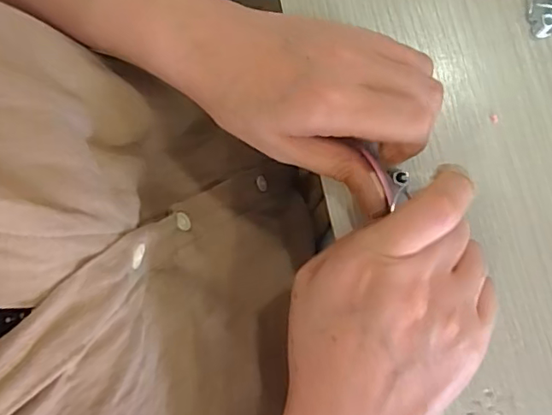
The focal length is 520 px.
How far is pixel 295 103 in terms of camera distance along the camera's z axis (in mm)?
223

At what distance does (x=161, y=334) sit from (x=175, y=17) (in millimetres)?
148

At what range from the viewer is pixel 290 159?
25.4cm

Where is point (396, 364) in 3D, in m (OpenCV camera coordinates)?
(0.049, 0.060, 0.217)

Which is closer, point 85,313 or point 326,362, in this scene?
point 85,313

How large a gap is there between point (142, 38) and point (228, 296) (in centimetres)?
15.1

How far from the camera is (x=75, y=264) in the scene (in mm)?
205

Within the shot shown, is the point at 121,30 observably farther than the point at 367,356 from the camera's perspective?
Yes

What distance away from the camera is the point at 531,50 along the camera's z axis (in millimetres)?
271

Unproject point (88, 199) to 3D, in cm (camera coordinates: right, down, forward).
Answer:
(-7.2, -0.5, 21.6)

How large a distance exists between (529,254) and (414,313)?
0.099 meters

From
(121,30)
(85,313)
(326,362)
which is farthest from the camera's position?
(121,30)

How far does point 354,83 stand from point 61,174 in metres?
0.122

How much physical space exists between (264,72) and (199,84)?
37 mm

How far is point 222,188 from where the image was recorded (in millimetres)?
340

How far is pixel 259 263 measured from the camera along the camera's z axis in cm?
33.9

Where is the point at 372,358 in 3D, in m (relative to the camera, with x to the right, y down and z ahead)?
(0.039, 0.058, 0.218)

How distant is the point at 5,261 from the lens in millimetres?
187

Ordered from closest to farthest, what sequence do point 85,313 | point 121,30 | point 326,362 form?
point 85,313
point 326,362
point 121,30

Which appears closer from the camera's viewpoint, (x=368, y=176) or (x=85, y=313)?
(x=85, y=313)

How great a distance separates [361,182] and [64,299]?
5.18 inches

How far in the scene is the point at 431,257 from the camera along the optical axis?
21.6 cm

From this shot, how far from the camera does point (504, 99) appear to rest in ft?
0.887
